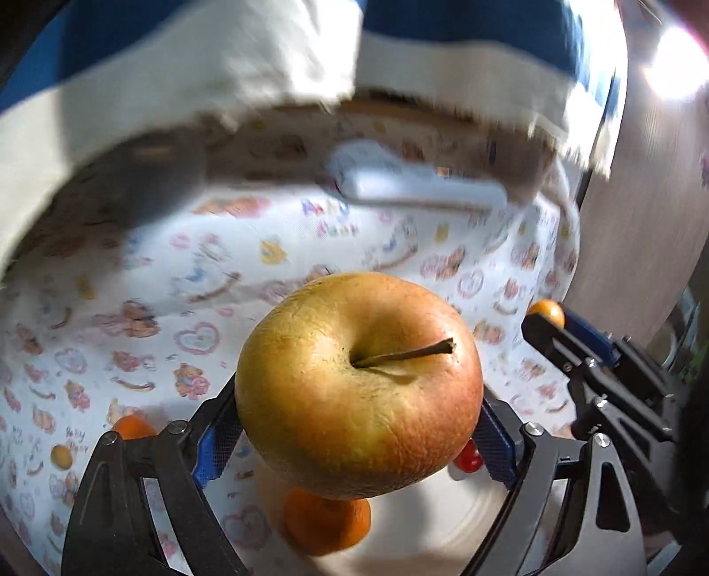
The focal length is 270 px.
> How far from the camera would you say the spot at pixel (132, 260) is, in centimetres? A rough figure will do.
12cm
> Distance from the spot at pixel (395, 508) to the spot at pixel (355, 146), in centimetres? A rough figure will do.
31cm
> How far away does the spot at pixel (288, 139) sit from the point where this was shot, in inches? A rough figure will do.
9in
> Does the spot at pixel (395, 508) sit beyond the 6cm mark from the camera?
yes
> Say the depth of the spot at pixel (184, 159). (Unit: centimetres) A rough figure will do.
12cm
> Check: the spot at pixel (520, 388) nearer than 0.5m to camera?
yes
